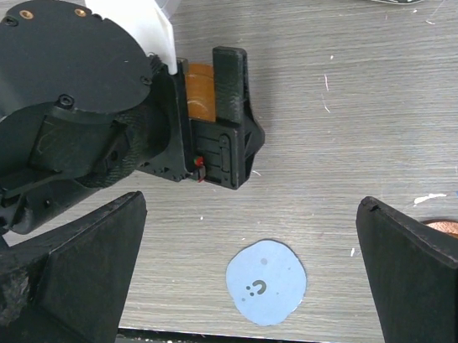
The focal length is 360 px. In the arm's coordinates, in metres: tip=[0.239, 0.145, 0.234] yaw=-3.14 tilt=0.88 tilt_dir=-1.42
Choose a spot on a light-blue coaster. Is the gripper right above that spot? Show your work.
Light-blue coaster: at (266, 279)
Spot straight below the gripper: (292, 176)
Gap right in the image ≈ -0.026 m
Gap up in the image ≈ -0.107 m
Image right, in the arm's axes = (cos(yaw), sin(yaw)) = (cos(-3.14), sin(-3.14)) = (-1.000, -0.002)
Image up, in the arm's axes = (-sin(yaw), cos(yaw)) = (0.002, -1.000)
Move = gap right × image right + gap up × image up = -0.026 × (-1.000, -0.002) + (-0.107) × (0.002, -1.000) = (0.026, 0.107) m
New position = tip + move = (0.239, 0.145) + (0.026, 0.107) = (0.265, 0.252) m
Distance to move = √(0.026² + 0.107²) = 0.110 m
Lined up (within 0.02 m)? 0.110 ≥ 0.02, so no
